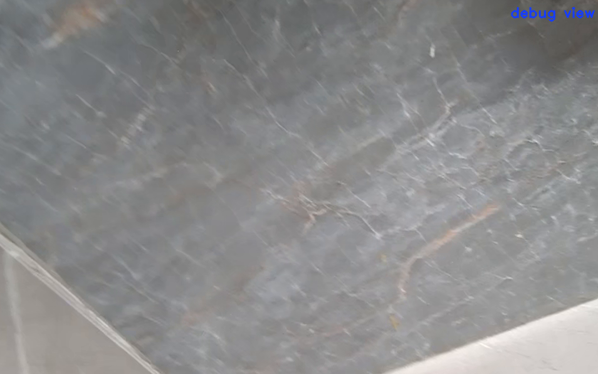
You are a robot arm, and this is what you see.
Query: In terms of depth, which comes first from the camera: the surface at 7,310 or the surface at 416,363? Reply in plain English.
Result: It's the surface at 7,310.
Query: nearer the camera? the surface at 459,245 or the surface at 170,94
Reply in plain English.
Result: The surface at 170,94 is in front.
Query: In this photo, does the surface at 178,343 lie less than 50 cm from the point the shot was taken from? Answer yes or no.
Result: Yes
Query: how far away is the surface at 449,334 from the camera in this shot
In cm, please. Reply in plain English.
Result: That's 39.5 cm.
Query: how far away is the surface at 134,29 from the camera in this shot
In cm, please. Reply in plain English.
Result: Estimated at 19.7 cm.
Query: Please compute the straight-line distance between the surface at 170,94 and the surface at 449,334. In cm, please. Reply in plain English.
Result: I'd say 32.4 cm.
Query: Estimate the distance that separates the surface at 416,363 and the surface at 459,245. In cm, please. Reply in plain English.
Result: About 18.1 cm, straight-line.
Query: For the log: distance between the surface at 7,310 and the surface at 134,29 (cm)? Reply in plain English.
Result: It's about 23.1 cm.
